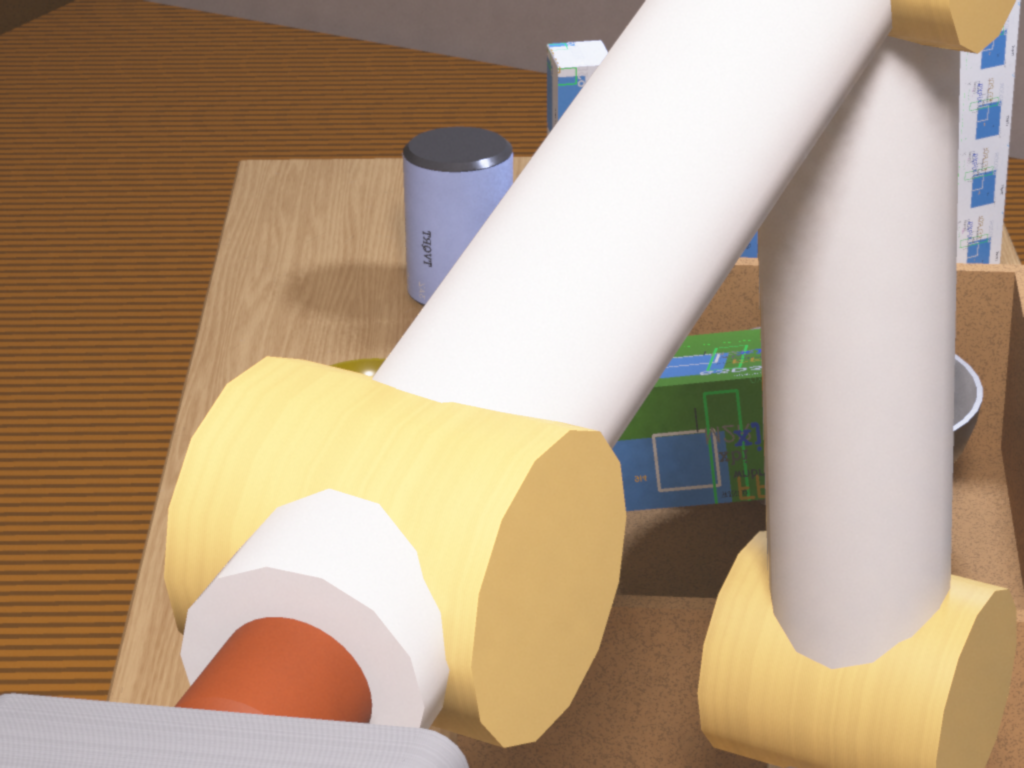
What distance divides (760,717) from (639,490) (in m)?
0.242

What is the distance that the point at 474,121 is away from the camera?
464.1 centimetres

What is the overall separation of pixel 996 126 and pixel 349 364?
0.472 metres

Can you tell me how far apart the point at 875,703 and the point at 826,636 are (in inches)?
1.26

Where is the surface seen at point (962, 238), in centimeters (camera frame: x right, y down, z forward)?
(30.9, -10.0, 179.8)

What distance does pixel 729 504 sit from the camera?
1.537 m

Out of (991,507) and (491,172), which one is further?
(491,172)

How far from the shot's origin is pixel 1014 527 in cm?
150.3

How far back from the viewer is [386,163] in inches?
79.73

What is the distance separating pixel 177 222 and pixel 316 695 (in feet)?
11.907

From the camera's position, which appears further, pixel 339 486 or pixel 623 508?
pixel 623 508

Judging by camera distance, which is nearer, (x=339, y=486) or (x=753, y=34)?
(x=339, y=486)

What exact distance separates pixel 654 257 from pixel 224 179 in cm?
368.9

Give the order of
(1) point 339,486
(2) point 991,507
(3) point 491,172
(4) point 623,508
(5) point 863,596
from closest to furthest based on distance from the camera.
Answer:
1. (1) point 339,486
2. (4) point 623,508
3. (5) point 863,596
4. (2) point 991,507
5. (3) point 491,172

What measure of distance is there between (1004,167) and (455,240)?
1.245ft

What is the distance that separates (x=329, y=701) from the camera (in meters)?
0.677

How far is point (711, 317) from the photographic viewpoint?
5.163 feet

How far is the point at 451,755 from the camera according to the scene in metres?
0.634

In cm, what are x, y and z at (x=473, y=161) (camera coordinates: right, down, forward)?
(-2.5, -14.7, 173.4)

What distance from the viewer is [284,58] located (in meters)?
4.946

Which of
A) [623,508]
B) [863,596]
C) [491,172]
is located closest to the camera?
[623,508]

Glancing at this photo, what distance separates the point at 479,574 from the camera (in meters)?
0.701

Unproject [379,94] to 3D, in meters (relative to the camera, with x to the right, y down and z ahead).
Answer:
(-0.241, -0.527, 4.768)
